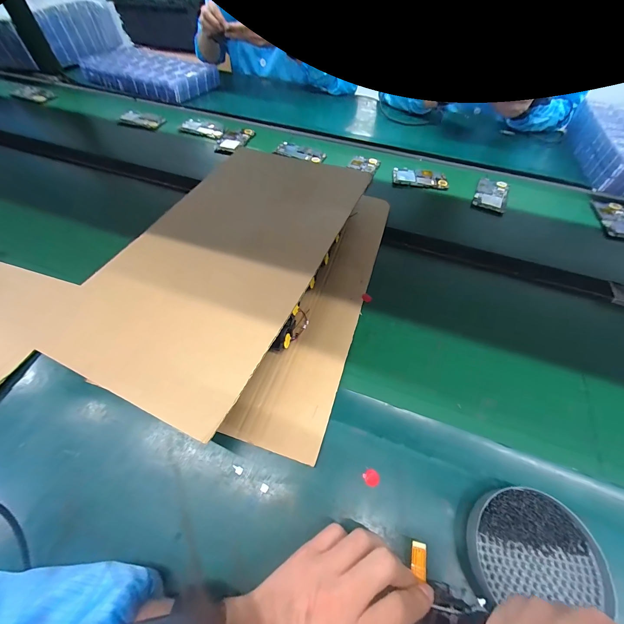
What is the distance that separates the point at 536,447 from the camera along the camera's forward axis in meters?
0.33

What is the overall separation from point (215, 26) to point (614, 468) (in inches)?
46.03

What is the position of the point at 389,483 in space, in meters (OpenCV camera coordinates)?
(0.084, 0.185, 0.305)

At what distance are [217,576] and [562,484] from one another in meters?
0.36

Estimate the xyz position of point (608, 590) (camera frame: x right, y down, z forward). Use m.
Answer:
(0.259, 0.243, 0.247)

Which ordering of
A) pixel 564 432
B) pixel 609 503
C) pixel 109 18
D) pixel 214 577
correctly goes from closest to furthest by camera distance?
pixel 214 577, pixel 609 503, pixel 564 432, pixel 109 18

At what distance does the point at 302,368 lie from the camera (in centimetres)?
37.1

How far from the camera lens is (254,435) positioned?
0.32 metres

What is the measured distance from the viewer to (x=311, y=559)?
0.23m

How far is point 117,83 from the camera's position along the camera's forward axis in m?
0.76

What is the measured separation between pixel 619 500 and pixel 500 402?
13.1 cm

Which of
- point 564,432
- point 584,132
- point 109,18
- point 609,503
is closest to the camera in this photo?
point 609,503

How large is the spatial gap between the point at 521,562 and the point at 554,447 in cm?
13.4

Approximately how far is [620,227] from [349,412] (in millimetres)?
675

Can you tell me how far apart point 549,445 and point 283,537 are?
0.32 metres

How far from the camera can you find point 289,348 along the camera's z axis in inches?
15.15

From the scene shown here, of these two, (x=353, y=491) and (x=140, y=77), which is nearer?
(x=353, y=491)

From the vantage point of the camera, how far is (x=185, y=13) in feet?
4.42

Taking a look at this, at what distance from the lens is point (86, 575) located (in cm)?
22.7

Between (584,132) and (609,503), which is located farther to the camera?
(584,132)

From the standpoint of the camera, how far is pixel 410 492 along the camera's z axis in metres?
0.30

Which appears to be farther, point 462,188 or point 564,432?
point 462,188

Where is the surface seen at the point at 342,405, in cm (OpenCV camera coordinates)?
(3.7, 11.4, 34.5)
